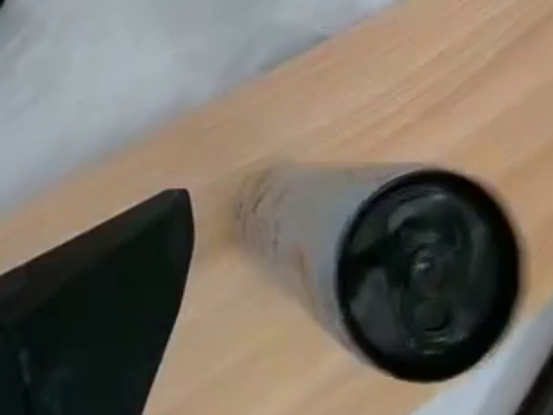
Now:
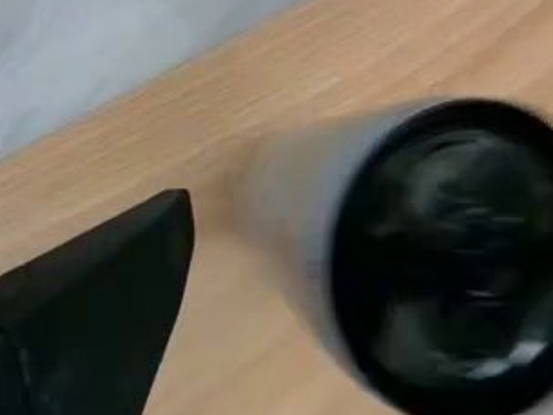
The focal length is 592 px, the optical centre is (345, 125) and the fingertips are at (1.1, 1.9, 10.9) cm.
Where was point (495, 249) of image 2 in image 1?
[443, 265]
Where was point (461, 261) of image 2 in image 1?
[420, 274]
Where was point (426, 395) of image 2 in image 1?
[402, 363]
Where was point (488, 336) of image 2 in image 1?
[437, 323]
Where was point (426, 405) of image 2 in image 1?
[404, 368]
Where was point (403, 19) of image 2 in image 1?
[381, 70]
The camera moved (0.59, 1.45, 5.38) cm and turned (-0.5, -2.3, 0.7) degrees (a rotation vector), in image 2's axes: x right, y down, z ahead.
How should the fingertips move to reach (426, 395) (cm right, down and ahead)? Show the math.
In image 1: (402, 363)
Lens distortion: small
With the camera's turn undone = (402, 363) rotated by (0.5, 2.3, -0.7) degrees = (429, 357)
Shift in y = 357 - 395 = -38 px
Pixels from centre = 357 - 125 = 232 px
Depth = (focal length * move down - pixels from centre * move ahead) / shift = (592 * 1.45 - 232 * 5.38) / (-38) = (858.4 - 1248.16) / (-38) = -389.76 / (-38) = 10.3 cm
Right of the camera = (x - centre x) * depth / focal length = (426 - 345) * 10.3 / 592 = 1.4 cm
Down from the camera = (y - centre y) * depth / focal length = (395 - 125) * 10.3 / 592 = 4.7 cm
Offset = (right, down, depth) - fingertips = (1.4, 4.7, 10.3) - (1.1, 1.9, 10.9) = (0.3, 2.8, -0.6) cm
Is that point where the fingertips would close? no
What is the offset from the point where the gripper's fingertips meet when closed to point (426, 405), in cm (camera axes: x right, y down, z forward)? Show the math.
In image 1: (404, 368)
Lens distortion: small
With the camera's turn undone = (404, 368) rotated by (0.5, 2.3, -0.7) degrees = (431, 362)
Shift in y = 362 - 405 = -43 px
Pixels from centre = 362 - 125 = 237 px
Depth = (focal length * move down - pixels from centre * move ahead) / shift = (592 * 1.45 - 237 * 5.38) / (-43) = (858.4 - 1275.06) / (-43) = -416.66 / (-43) = 9.7 cm
Right of the camera = (x - centre x) * depth / focal length = (426 - 345) * 9.7 / 592 = 1.3 cm
Down from the camera = (y - centre y) * depth / focal length = (405 - 125) * 9.7 / 592 = 4.6 cm
Offset = (right, down, depth) - fingertips = (1.3, 4.6, 9.7) - (1.1, 1.9, 10.9) = (0.2, 2.7, -1.2) cm
Is that point where the fingertips would close? no
